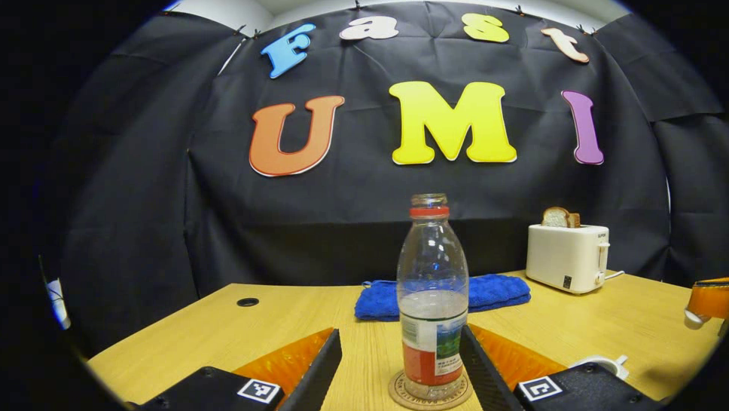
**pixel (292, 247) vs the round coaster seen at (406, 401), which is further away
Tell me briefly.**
It's pixel (292, 247).

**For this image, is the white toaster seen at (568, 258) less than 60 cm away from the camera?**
Yes

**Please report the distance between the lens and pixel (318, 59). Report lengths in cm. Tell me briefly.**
71.1 cm from the camera.

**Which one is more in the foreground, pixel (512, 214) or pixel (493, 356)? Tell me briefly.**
Pretty sure it's pixel (493, 356).

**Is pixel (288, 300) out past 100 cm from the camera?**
No

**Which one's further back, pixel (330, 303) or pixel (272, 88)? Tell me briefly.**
Pixel (272, 88) is further away.

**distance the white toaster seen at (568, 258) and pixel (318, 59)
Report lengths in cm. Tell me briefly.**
About 99.8 cm.

